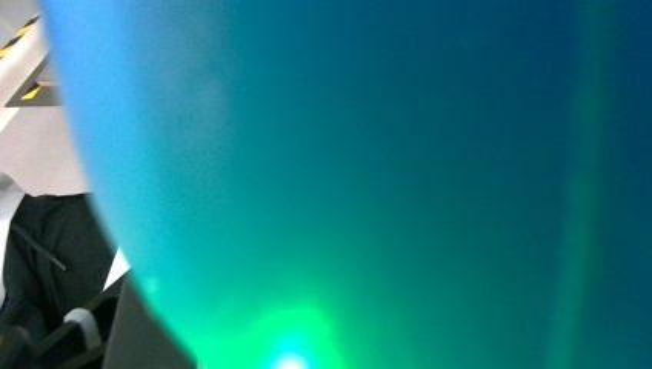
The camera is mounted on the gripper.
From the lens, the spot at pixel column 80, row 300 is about 0.326 meters away.
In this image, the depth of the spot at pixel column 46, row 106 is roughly 1.349 meters.
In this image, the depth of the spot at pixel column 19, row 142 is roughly 1.248 meters.
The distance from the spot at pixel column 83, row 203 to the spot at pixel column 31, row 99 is 1.435 meters.
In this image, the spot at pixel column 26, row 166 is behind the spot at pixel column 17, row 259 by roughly 0.841 meters.
